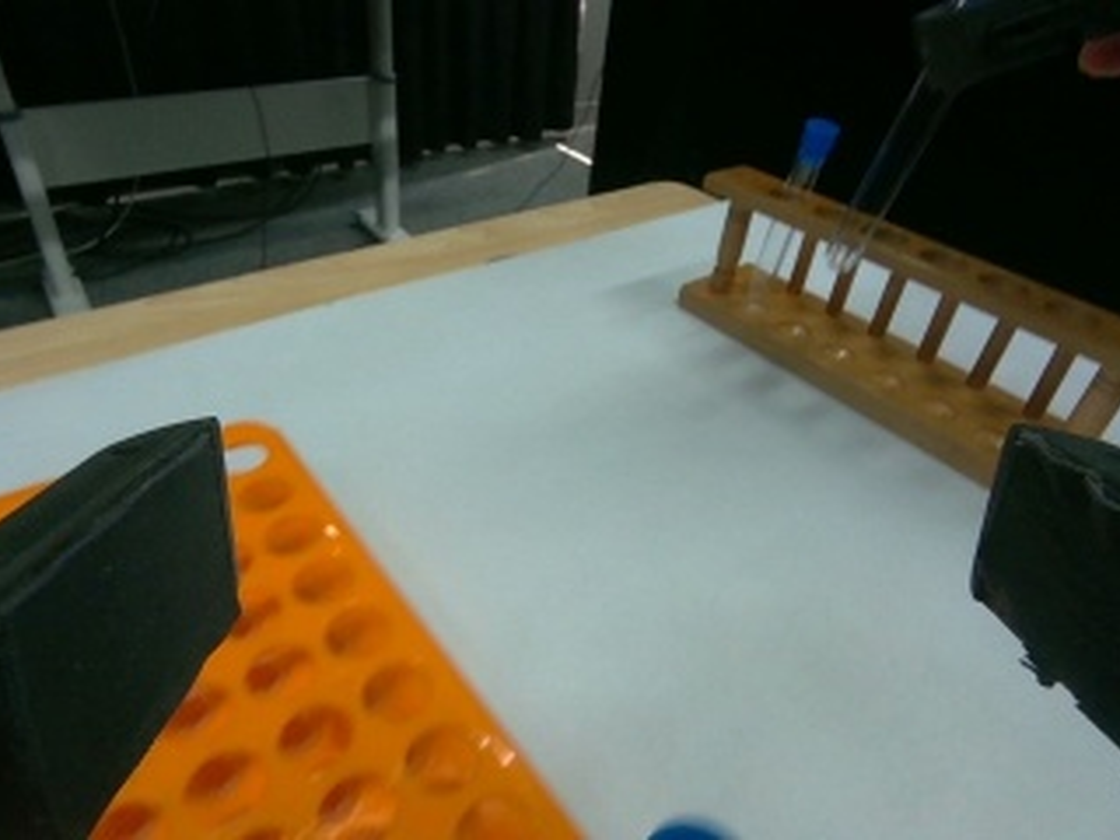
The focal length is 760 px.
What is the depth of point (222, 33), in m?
1.811
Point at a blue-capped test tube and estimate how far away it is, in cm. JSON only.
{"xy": [817, 138], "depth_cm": 38.0}
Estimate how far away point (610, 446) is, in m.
0.365
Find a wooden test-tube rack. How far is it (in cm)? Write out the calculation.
Pixel: (936, 400)
Edges: (718, 264), (1107, 421)
Span in the image = sqrt((1107 - 718)**2 + (421 - 264)**2) = 419 px
Real span ~ 21.4 cm
Depth = focal length * real span / span in the image = 760 * 21.4 / 419 = 38.8 cm
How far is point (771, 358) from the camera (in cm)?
43.7
